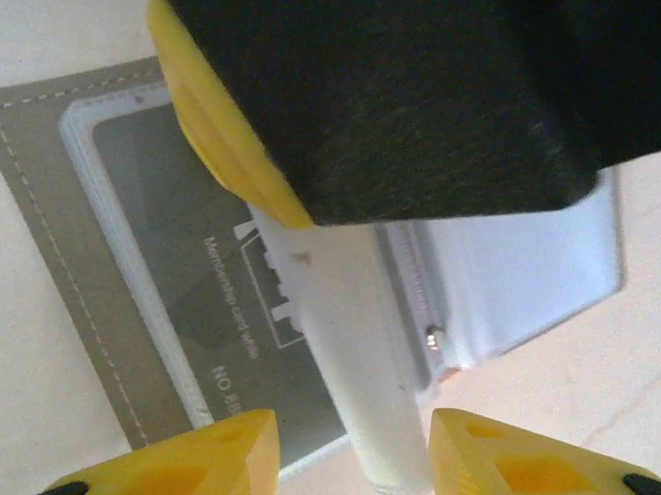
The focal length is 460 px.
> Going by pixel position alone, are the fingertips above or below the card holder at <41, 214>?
below
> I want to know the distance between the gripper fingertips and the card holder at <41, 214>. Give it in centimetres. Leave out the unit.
8.0
